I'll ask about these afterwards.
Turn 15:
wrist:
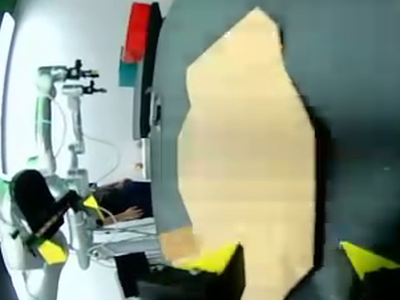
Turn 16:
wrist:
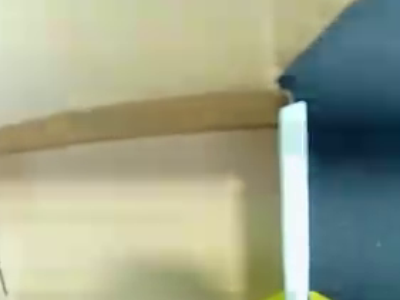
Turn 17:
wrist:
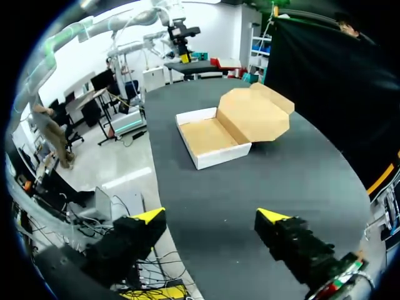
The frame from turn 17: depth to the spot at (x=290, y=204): 24 cm
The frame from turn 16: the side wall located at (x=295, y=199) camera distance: 7 cm
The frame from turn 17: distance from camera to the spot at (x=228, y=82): 77 cm
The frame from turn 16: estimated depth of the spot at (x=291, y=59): 10 cm
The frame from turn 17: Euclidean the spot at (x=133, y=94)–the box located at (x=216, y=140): 203 cm
